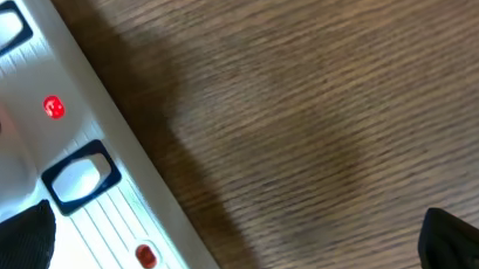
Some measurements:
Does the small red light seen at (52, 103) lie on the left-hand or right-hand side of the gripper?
Left.

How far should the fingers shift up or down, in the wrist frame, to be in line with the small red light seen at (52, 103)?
1.8 centimetres up.

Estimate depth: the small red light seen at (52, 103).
Approx. 11.7 centimetres.

